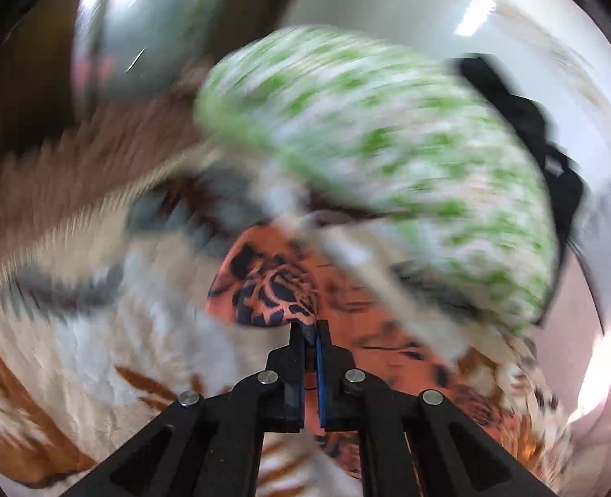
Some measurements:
The z-distance from the camera to point 419,302 is 0.223 m.
The z-distance from the camera to point 169,99 is 0.241 m.
The z-distance from the camera to point 349,400 is 0.067 m.
The z-distance from the camera to point 279,355 is 0.092 m.
The z-distance from the camera to point 211,371 is 0.136 m.
